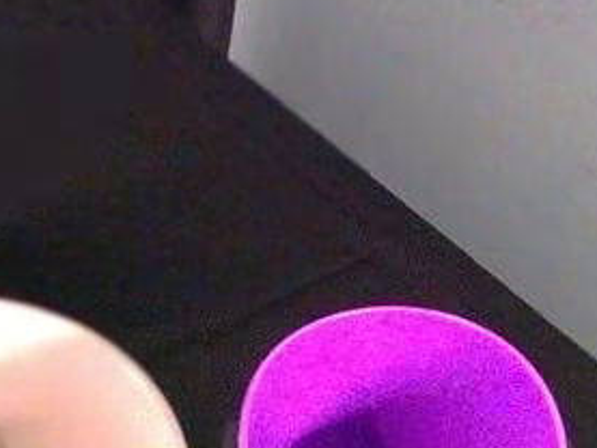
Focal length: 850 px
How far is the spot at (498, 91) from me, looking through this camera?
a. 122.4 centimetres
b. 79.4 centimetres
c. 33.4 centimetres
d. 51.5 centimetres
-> b.
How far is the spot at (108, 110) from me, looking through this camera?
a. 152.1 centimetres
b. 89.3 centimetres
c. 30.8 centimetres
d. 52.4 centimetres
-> d.
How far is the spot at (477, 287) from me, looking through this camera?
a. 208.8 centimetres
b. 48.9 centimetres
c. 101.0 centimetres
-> b.
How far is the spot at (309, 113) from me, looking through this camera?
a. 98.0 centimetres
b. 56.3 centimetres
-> a.
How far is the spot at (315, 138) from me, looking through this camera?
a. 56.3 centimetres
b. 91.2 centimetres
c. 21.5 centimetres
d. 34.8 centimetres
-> a.
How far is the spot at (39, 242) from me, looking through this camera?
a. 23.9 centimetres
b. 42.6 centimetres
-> b.
